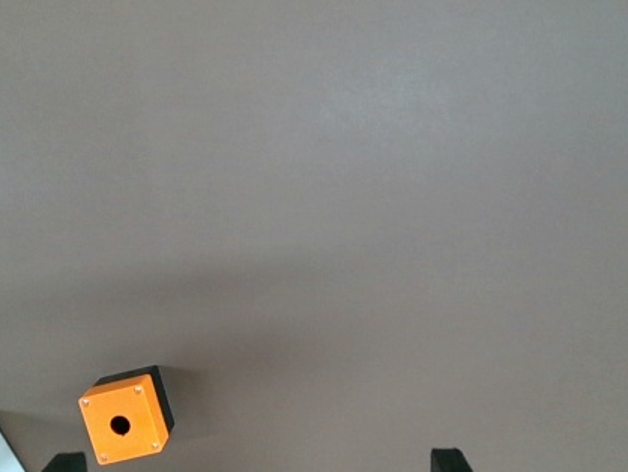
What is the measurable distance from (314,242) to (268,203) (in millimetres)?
67

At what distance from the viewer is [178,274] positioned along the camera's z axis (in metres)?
0.65

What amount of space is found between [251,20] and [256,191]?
18.1 centimetres

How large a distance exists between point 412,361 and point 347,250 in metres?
0.15

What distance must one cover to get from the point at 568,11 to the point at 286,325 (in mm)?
451

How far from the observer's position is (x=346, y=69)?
0.62 m

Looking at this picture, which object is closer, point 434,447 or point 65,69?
point 65,69

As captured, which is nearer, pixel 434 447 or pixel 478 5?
pixel 478 5

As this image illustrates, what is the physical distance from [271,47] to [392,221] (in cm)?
22.8

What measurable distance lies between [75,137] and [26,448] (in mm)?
373

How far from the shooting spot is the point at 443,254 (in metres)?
0.65

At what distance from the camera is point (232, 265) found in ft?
2.13

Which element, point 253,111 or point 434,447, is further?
point 434,447

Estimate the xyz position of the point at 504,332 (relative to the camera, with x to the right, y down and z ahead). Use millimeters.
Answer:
(214, 110, 659)

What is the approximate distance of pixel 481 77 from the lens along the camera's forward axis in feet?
2.05

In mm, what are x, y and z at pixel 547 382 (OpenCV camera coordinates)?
(267, 168, 666)

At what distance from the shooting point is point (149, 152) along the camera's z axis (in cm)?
63.4

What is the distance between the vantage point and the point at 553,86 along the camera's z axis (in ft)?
2.06

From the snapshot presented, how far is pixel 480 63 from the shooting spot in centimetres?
62.3

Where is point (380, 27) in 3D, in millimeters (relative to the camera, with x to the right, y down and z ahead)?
(70, -219, 618)

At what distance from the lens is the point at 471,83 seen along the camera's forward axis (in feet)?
2.05
